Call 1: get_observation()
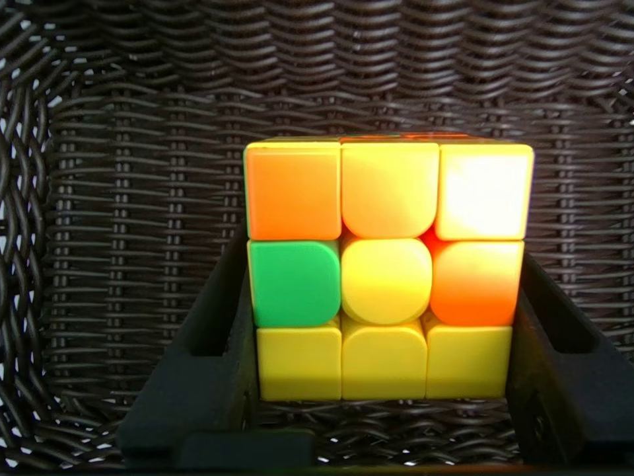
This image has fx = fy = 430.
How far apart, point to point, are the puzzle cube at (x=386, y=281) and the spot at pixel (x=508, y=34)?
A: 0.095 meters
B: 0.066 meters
A

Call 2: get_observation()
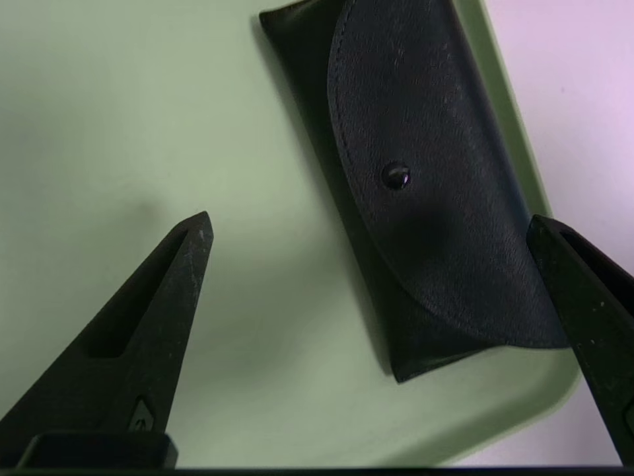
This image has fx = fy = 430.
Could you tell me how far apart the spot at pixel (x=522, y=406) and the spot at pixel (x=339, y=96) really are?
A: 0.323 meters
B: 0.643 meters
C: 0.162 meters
C

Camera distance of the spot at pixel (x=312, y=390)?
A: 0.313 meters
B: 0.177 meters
B

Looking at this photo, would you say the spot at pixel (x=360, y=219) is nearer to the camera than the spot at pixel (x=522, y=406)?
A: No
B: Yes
B

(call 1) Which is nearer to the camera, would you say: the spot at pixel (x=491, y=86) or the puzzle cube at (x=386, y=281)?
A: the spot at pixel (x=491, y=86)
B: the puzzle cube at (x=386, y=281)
B

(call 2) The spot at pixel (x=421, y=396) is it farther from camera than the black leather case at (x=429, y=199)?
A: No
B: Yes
B

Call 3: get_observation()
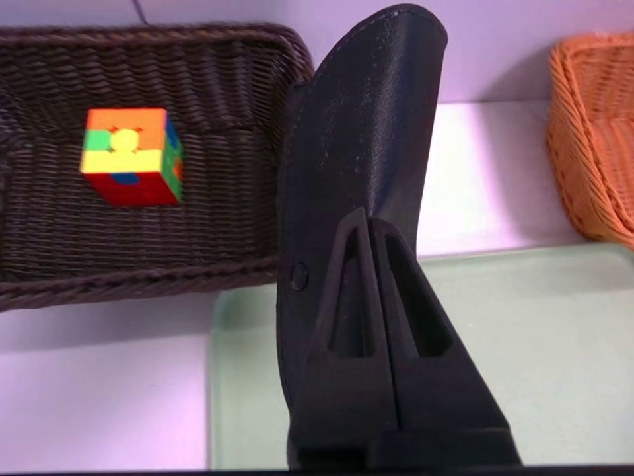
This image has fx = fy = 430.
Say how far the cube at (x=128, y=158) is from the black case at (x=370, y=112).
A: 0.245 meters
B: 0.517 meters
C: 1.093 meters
A

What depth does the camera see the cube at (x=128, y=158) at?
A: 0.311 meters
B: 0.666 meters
A

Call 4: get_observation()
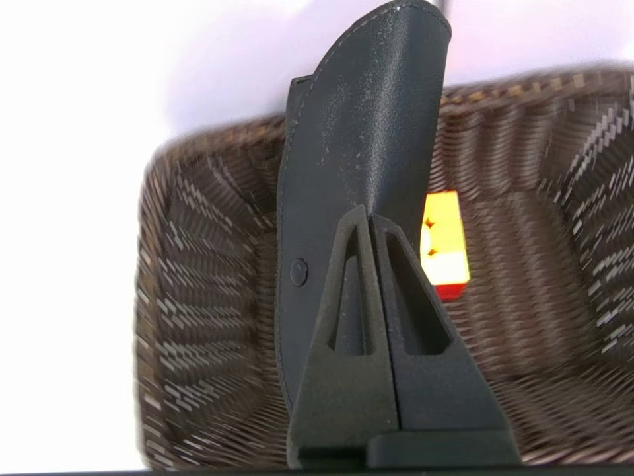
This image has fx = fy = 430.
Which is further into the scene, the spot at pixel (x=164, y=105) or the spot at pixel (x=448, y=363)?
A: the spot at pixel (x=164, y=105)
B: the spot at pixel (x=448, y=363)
A

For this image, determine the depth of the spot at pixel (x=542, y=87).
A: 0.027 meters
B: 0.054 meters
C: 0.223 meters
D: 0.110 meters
C

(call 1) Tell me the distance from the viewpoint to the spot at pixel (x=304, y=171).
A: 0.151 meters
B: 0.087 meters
B

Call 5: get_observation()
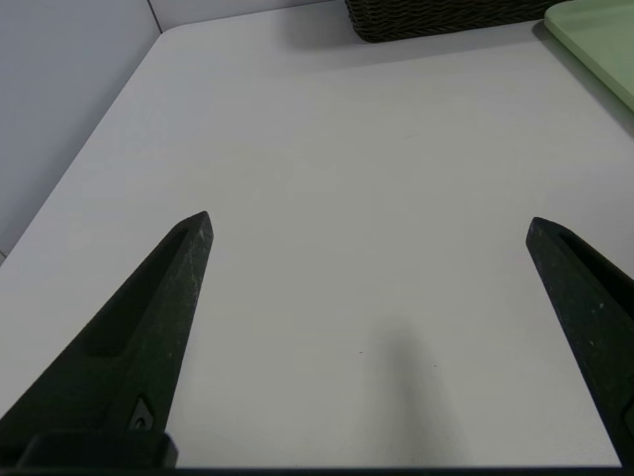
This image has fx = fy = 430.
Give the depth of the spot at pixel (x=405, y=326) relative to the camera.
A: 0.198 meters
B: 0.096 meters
A

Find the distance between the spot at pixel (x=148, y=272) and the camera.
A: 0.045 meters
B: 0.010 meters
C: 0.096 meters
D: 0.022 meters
C

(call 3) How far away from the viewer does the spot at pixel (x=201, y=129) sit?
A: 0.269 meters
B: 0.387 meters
B

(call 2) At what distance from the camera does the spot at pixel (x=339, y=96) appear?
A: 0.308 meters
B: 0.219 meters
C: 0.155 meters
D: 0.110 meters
C

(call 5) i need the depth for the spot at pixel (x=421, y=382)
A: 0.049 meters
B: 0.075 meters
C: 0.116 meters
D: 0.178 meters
D

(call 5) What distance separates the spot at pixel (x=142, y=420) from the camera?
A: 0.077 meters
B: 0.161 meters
A

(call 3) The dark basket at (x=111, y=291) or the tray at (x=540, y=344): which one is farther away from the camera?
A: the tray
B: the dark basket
A

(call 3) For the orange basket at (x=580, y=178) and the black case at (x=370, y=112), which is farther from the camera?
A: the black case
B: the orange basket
B

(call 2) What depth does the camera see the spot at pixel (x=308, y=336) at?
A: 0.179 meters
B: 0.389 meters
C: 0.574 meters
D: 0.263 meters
A

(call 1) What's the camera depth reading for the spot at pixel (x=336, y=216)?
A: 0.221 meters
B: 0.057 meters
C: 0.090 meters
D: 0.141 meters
C

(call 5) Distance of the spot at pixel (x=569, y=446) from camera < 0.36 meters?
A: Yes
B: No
A

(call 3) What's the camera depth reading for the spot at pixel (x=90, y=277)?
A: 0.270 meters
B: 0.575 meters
A

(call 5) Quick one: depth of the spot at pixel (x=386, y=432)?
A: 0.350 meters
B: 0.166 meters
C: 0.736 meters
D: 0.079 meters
B

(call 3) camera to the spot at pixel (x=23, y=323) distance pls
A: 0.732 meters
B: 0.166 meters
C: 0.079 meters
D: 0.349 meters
D

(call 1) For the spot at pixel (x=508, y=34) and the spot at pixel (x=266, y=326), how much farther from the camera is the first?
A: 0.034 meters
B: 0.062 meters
A

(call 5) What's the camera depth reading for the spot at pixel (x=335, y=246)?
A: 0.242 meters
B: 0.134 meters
A

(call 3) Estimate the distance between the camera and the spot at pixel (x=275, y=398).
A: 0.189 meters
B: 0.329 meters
B

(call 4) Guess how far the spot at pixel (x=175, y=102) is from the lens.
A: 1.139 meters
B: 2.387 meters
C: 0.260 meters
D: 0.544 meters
C

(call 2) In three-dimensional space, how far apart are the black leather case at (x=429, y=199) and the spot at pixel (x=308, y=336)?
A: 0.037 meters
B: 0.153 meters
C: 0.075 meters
C

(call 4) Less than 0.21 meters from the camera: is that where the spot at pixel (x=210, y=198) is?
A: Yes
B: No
B

